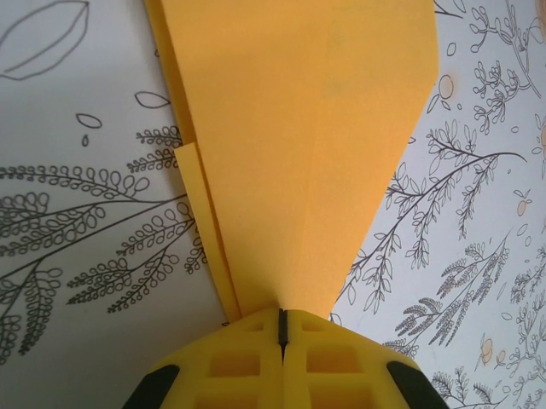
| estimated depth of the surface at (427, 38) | 11 cm |
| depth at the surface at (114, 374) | 7 cm |
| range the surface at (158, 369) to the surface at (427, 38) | 13 cm |
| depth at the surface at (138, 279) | 7 cm |
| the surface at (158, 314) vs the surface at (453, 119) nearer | the surface at (158, 314) |
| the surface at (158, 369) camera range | 6 cm |
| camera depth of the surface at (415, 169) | 12 cm |
